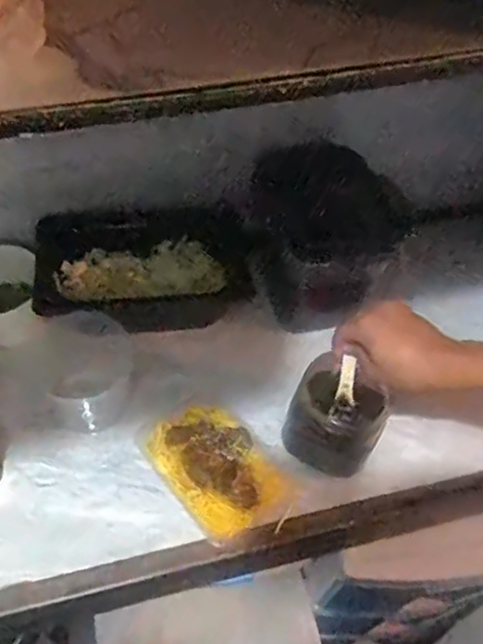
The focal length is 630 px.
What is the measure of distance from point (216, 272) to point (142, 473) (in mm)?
291

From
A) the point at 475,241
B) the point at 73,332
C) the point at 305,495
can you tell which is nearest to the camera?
the point at 305,495

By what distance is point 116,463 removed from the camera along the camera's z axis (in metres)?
0.721

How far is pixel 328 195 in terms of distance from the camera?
0.854 meters

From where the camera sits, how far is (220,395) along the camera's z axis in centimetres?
79.6

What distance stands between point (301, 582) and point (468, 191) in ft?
2.082

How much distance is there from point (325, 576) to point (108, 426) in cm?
46.5

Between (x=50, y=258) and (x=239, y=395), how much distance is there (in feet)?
1.028

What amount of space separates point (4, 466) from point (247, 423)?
0.938 ft

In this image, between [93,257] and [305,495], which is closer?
[305,495]

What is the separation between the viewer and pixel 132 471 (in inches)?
28.15

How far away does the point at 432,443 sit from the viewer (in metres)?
0.770

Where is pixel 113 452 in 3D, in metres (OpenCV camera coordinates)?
(-0.149, 0.152, 0.727)

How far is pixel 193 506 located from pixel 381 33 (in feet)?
1.595

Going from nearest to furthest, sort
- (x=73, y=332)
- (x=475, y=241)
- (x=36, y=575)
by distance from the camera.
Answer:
(x=36, y=575) < (x=73, y=332) < (x=475, y=241)

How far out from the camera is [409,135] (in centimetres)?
77.8

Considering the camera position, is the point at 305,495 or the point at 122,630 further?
the point at 122,630

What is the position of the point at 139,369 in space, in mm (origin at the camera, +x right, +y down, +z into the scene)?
(-127, 59, 775)

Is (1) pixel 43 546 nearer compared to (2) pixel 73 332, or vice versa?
(1) pixel 43 546

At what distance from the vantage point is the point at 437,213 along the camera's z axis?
85.5cm

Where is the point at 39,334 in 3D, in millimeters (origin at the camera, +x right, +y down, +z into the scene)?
(-256, 16, 790)

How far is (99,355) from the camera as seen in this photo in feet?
2.561

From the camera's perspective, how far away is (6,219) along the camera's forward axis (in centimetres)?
81.3
